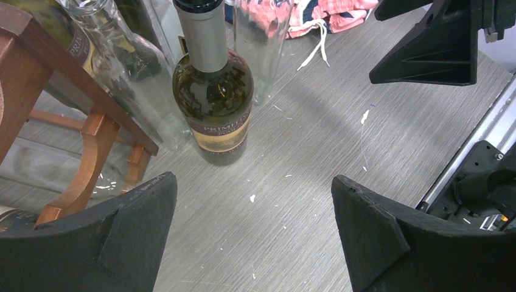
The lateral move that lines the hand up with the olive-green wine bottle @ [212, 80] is 3 centimeters to the left.
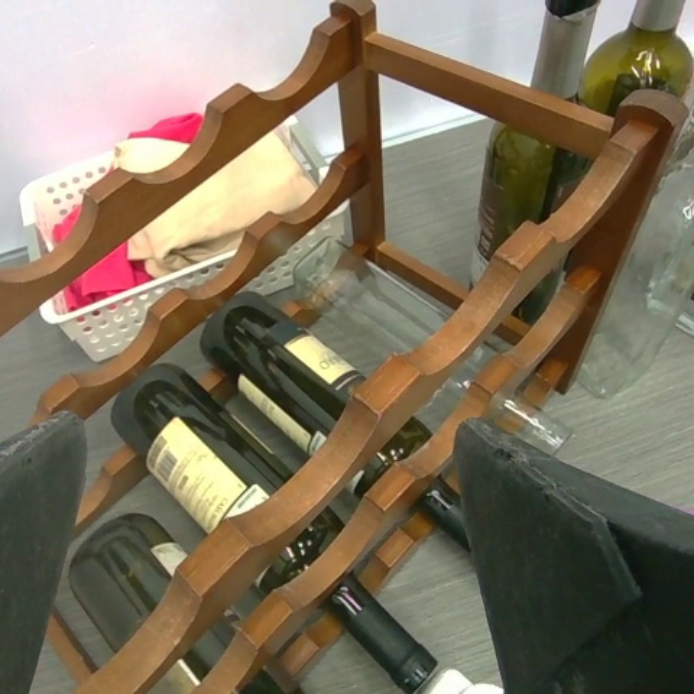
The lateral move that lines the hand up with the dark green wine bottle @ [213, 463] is 4 centimeters to the left.
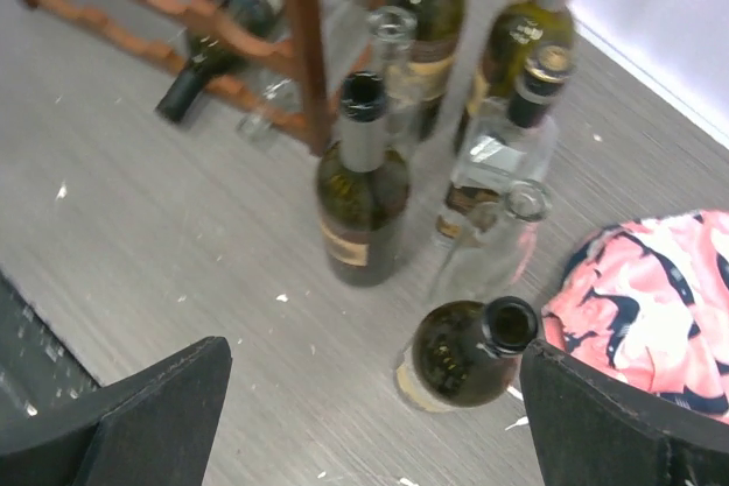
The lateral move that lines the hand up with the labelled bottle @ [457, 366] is 5 centimeters to the right.
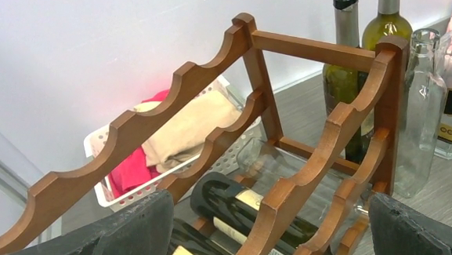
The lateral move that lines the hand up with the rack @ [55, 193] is 20 centimeters to the left.
